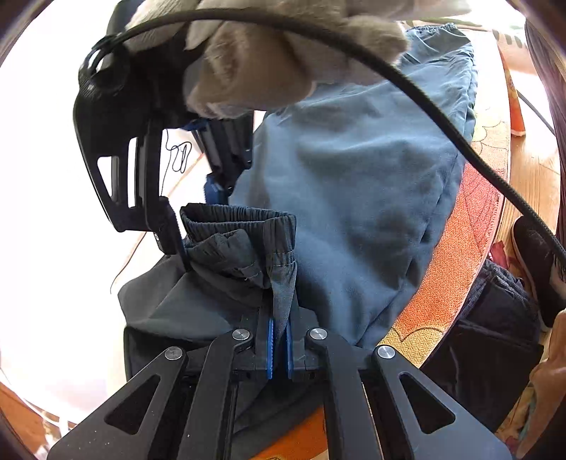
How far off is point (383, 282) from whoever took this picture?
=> Looks like 10.6 cm.
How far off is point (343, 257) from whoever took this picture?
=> Looks like 11.9 cm.
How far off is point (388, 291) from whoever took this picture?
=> Looks like 10.4 cm.
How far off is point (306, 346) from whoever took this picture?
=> Looks like 6.9 cm.
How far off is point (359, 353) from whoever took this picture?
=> Looks like 6.4 cm.
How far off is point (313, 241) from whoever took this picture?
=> Looks like 12.8 cm.
